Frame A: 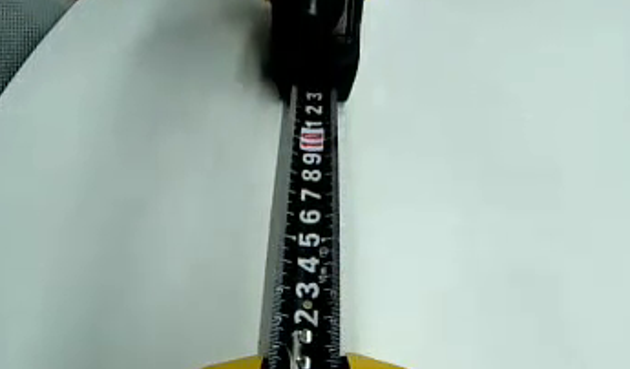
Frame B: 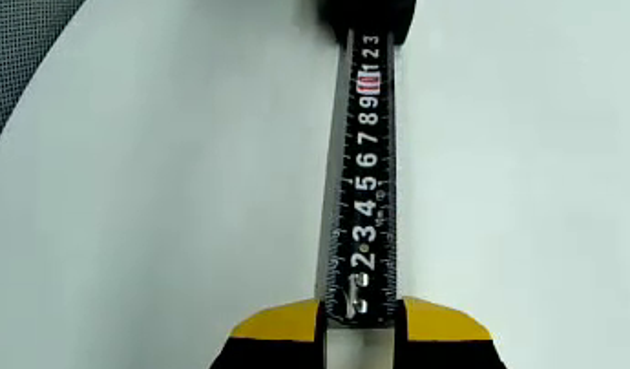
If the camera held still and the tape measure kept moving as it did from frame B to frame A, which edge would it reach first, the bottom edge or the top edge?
the bottom edge
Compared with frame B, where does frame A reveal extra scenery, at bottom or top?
top
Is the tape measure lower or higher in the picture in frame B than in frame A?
higher
